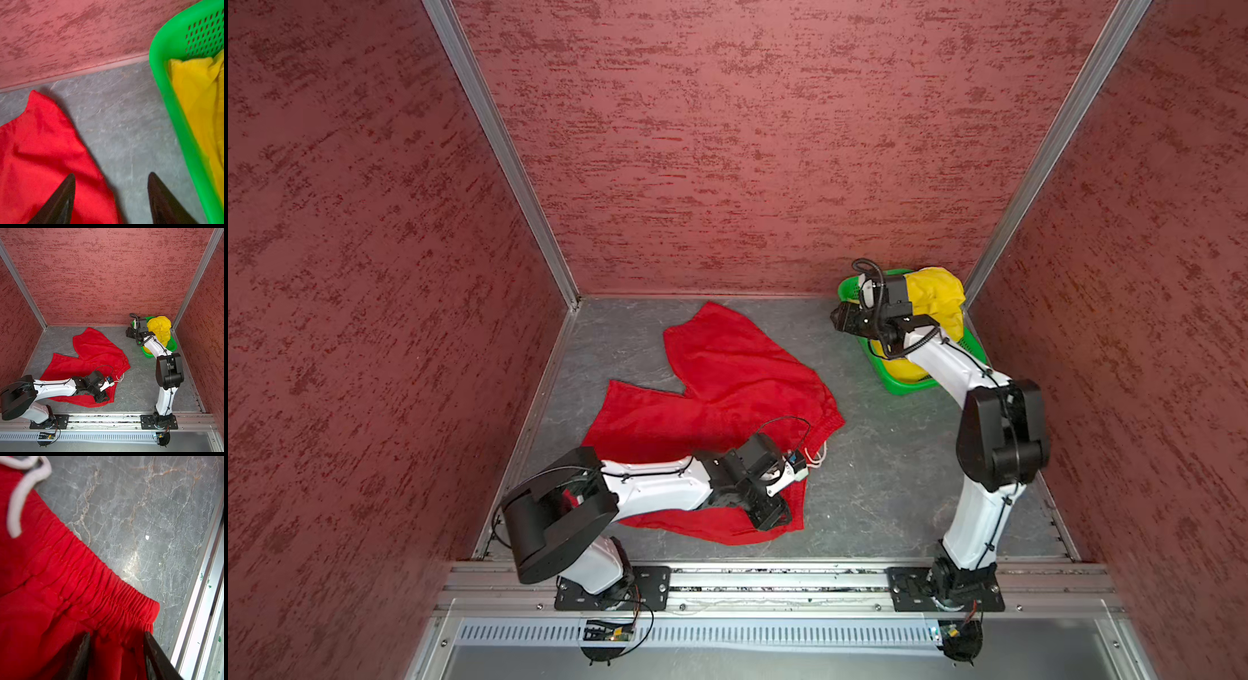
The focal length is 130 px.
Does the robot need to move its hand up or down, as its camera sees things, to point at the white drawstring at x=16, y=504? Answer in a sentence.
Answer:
Shift up, then it points at the white drawstring at x=16, y=504.
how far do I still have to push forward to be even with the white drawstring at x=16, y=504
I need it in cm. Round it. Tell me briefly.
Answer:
Roughly 3 centimeters.
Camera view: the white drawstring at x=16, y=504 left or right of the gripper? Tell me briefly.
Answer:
Hmm, left.
